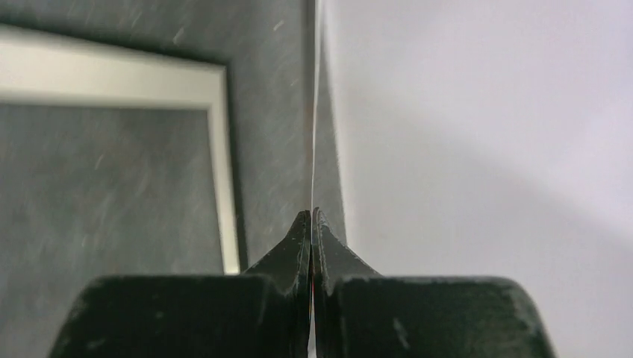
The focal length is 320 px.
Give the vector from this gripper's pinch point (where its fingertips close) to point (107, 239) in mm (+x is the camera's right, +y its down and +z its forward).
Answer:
(-215, 45, 184)

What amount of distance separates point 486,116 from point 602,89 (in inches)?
6.22

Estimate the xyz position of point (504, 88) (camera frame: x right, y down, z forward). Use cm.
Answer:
(32.5, -15.8, 55.0)

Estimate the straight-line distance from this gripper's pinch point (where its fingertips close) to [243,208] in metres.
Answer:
0.355

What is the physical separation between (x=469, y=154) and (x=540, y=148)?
11.2 centimetres

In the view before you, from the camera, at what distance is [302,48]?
0.586 m

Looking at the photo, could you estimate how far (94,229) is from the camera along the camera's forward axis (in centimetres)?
32.3

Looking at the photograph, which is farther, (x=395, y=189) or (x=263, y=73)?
(x=395, y=189)

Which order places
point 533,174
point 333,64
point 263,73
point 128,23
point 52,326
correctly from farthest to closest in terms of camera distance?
point 333,64 → point 533,174 → point 263,73 → point 128,23 → point 52,326

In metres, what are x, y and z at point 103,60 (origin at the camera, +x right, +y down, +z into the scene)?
(-0.213, -0.120, 0.322)

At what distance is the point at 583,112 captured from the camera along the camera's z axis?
0.502 m

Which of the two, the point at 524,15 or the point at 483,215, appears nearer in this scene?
the point at 524,15

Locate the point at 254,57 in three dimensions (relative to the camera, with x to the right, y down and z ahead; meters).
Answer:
(-0.091, -0.187, 0.491)

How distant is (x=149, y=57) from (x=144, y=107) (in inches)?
2.24

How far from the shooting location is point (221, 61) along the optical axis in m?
0.439

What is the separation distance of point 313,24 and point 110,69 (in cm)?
39.6

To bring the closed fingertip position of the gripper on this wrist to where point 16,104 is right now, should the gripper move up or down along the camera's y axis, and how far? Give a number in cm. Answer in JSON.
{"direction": "up", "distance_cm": 8.1}

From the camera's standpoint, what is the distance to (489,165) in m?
0.590

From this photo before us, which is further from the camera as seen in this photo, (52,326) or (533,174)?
(533,174)

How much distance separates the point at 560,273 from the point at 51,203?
750mm

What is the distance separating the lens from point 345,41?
26.83 inches

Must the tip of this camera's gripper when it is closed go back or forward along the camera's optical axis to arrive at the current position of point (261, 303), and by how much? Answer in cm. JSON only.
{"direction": "back", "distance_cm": 11.4}

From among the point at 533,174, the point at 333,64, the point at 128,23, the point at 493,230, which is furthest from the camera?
the point at 333,64

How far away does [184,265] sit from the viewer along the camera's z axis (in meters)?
0.408

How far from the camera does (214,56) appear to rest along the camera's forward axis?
1.410ft

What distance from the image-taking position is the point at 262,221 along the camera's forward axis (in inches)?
20.63

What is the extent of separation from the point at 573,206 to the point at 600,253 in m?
0.090
